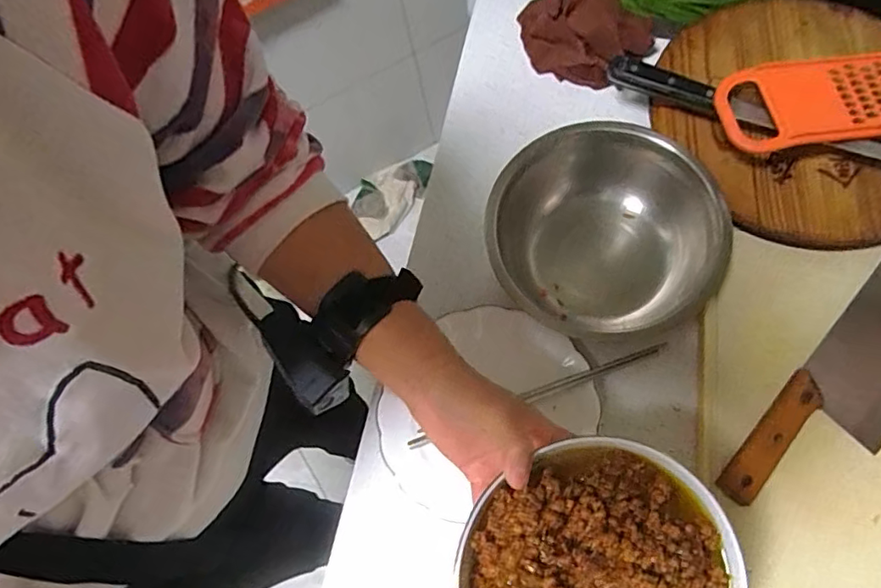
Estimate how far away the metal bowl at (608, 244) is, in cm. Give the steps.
Edges: (484, 230), (733, 230)
Real size ≈ 23.1 cm
Apparent size = 733 − 484 = 249 px
Focal length ≈ 550 px
Depth = focal length × real size / apparent size = 550 × 23.1 / 249 = 51.0 cm
